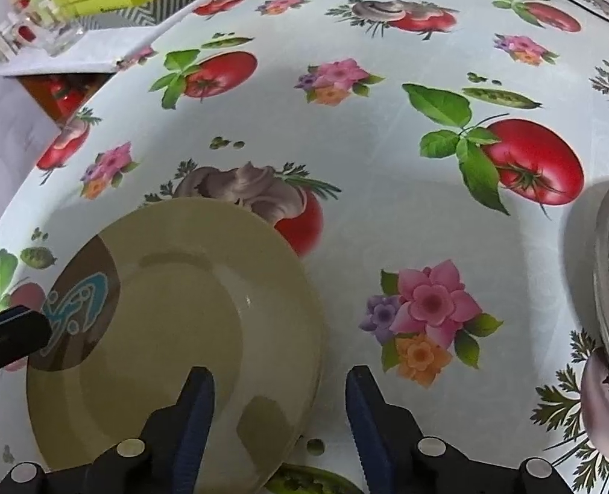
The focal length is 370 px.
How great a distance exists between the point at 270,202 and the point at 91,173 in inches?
6.44

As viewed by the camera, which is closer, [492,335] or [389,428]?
[389,428]

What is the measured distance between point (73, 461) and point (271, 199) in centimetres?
16.8

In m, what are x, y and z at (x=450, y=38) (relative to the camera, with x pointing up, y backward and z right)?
(0.174, -0.256, 0.122)

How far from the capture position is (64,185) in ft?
0.85

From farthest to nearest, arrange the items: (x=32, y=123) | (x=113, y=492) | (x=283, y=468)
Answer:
1. (x=32, y=123)
2. (x=283, y=468)
3. (x=113, y=492)

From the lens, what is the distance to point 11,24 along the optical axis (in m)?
0.60

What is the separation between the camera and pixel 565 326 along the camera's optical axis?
13.6cm

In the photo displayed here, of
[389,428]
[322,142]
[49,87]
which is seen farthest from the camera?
[49,87]

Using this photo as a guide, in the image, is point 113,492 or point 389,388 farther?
point 389,388

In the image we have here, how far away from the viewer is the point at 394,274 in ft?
0.54

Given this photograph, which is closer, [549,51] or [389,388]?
[389,388]

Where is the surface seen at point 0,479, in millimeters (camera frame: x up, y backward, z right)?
(-147, -142, -196)

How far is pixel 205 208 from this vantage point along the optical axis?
0.544 ft

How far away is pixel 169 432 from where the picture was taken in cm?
7.7

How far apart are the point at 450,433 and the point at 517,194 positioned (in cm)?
12.5

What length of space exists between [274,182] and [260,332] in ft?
0.32

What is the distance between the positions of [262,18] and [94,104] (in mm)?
189

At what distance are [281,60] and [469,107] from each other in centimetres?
15.0

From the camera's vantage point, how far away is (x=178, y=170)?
0.23m

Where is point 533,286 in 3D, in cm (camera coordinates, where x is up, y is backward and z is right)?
(-1.6, -14.9, 10.8)

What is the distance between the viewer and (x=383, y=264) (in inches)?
6.67

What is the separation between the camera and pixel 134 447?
0.223 feet
